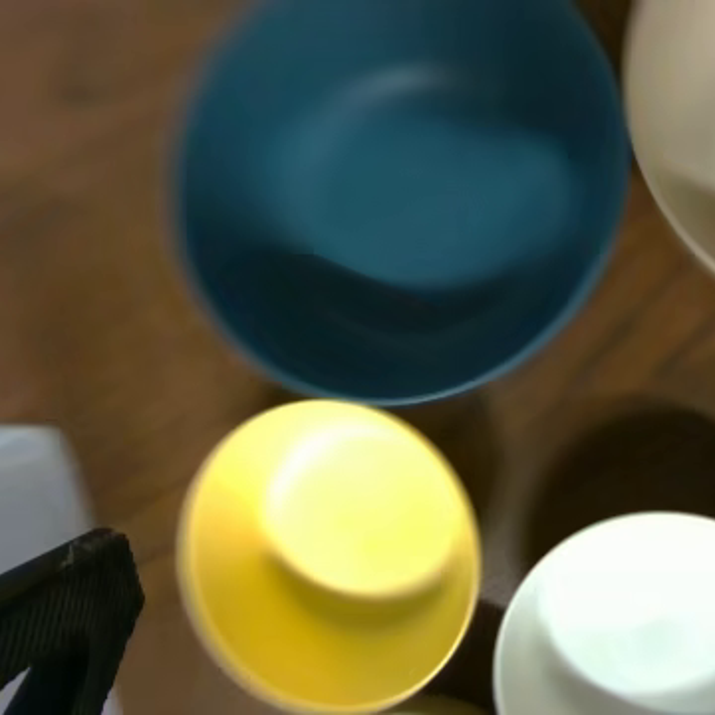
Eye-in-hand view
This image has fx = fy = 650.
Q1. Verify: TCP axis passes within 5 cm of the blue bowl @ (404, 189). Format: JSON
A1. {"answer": true}

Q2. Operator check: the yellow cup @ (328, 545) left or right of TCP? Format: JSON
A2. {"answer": "left"}

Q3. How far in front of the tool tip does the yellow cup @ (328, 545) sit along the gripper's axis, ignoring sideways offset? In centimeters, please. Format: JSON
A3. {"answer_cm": 15.6}

